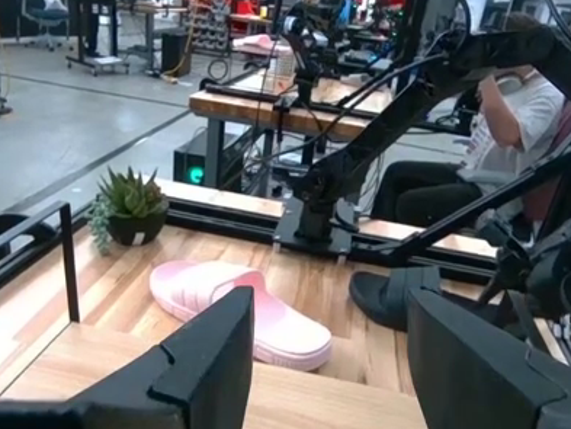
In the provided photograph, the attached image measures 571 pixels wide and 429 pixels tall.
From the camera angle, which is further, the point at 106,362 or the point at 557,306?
the point at 557,306

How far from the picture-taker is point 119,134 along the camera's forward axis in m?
4.112

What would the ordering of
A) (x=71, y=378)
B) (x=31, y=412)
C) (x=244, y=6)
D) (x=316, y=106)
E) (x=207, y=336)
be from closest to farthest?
1. (x=31, y=412)
2. (x=207, y=336)
3. (x=71, y=378)
4. (x=316, y=106)
5. (x=244, y=6)

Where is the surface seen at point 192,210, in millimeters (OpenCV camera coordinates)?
(-169, -7, 861)

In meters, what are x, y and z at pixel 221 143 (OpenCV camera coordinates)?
(-0.268, -0.298, 1.999)

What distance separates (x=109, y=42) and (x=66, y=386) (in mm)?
5979

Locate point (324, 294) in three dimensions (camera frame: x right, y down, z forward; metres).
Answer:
(0.057, 0.117, 0.683)

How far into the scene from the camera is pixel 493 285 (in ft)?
1.987

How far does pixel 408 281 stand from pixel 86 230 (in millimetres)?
515

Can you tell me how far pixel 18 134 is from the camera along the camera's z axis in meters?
3.802

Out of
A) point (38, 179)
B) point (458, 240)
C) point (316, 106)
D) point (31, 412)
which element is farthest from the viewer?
point (38, 179)

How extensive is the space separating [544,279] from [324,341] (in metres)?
0.250

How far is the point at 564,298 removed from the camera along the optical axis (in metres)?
0.494

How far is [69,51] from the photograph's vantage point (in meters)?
5.879

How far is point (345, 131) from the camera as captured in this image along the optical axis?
1724 mm

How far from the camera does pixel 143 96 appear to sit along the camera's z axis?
206.41 inches

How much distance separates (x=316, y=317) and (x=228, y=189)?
1.731 m

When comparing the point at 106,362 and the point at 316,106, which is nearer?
the point at 106,362

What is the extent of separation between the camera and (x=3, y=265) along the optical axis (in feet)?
2.050

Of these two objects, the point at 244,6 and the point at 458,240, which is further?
the point at 244,6

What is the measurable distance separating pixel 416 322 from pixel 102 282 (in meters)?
0.619

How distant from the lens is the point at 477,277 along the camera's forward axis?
758 millimetres

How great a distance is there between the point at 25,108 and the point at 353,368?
4.810 meters
